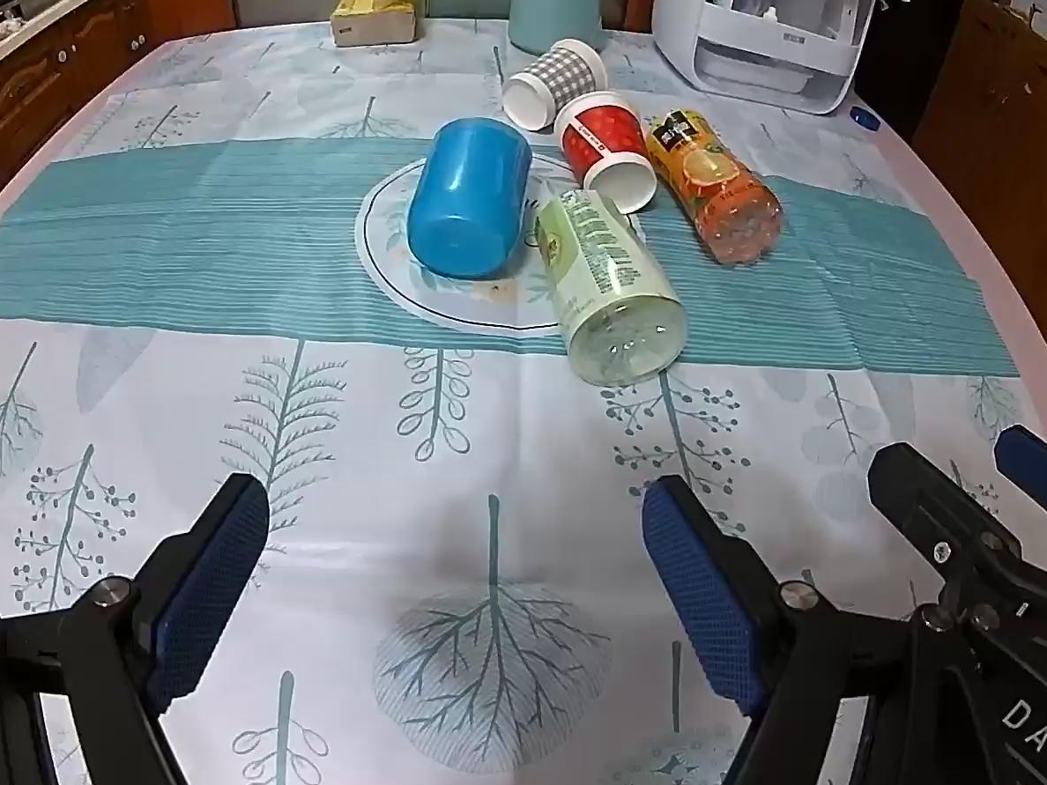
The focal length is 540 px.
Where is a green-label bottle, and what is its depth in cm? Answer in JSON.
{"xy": [616, 284], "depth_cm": 25.0}
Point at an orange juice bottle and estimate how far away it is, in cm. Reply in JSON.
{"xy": [717, 187], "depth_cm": 32.4}
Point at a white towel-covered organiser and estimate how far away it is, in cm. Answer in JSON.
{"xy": [770, 6], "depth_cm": 45.4}
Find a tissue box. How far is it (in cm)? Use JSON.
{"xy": [378, 11], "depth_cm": 57.2}
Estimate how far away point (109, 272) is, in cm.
34.7
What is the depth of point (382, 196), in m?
0.395
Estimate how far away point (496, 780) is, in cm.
16.5
